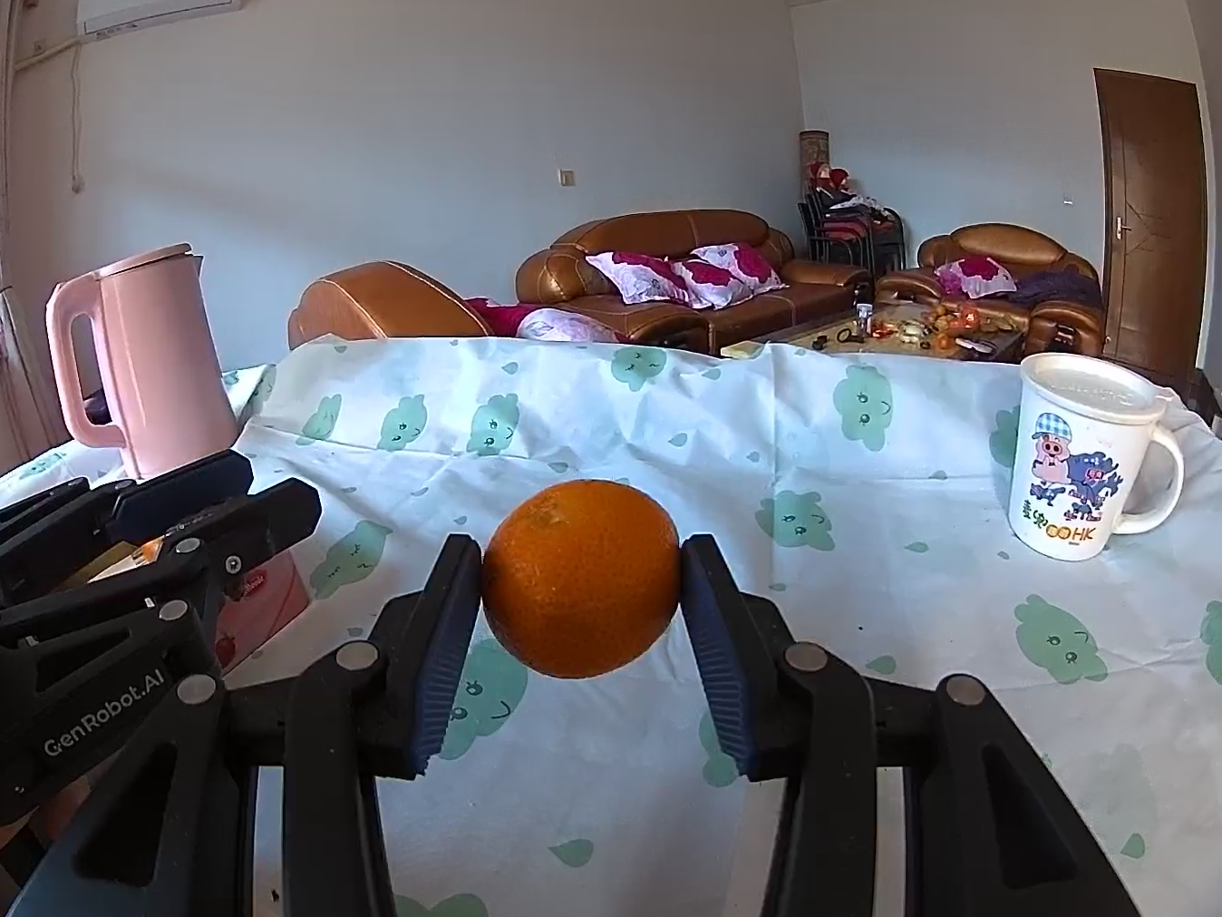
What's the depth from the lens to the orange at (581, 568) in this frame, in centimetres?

10.6 cm

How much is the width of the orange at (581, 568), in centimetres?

4.1 cm

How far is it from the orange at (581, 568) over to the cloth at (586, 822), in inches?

4.4 in

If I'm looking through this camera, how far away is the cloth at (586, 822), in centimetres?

14.6 cm

